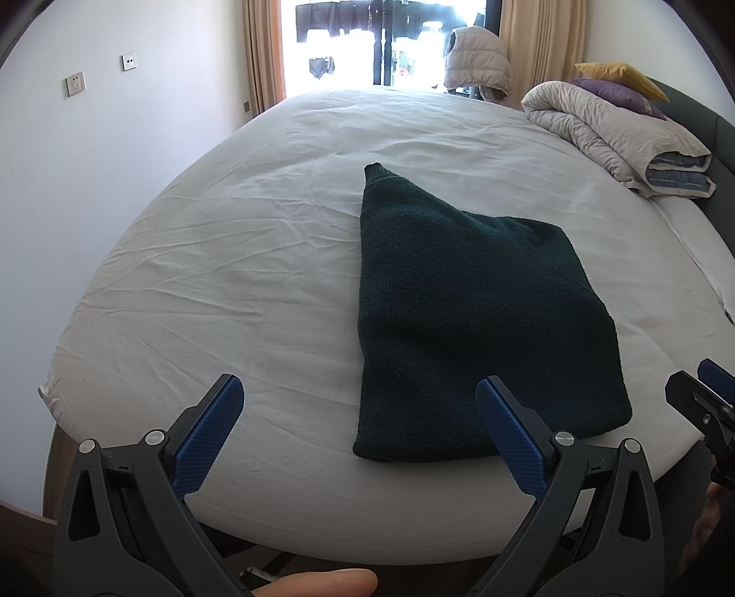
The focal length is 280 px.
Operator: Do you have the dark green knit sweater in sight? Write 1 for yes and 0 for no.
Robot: 1
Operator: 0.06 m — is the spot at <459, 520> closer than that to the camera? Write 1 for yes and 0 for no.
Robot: 0
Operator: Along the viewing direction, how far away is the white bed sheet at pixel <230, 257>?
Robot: 0.301 m.
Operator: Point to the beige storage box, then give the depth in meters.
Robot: This photo doesn't show any beige storage box.
